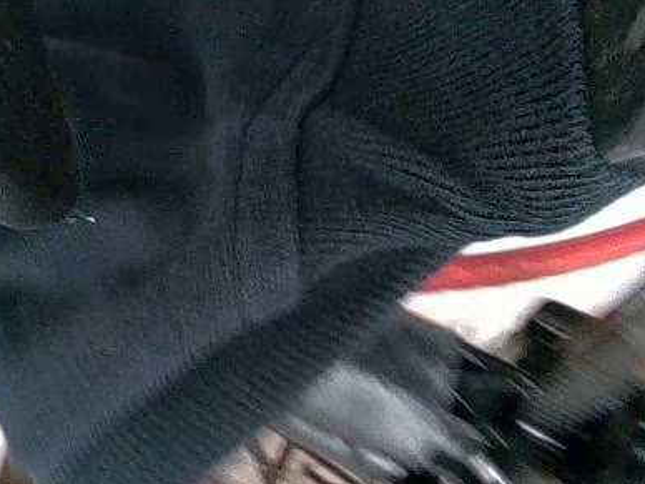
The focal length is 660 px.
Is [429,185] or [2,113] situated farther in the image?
[429,185]

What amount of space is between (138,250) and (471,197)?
51mm

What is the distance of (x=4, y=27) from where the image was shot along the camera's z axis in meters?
0.069

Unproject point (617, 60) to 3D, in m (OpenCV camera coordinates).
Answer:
(0.034, -0.021, 0.082)

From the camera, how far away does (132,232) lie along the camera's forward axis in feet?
0.337

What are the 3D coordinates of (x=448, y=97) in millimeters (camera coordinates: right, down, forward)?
(17, -20, 93)

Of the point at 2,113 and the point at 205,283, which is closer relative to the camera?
the point at 2,113

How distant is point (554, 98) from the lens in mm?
87

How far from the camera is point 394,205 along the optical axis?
9.2 cm

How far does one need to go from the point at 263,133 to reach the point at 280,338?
0.101ft

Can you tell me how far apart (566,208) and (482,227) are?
1.1 cm

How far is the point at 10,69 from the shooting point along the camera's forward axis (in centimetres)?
7.1

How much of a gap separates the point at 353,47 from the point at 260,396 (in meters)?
0.056

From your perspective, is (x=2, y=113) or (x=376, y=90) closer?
(x=2, y=113)

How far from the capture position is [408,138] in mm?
94

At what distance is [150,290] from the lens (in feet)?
0.330

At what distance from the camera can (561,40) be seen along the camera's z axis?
0.087m

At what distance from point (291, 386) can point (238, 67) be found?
2.09 inches

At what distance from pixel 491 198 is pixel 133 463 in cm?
6.7

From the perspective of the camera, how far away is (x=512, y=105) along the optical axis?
89 mm

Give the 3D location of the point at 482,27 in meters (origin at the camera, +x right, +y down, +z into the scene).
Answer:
(0.021, -0.029, 0.092)
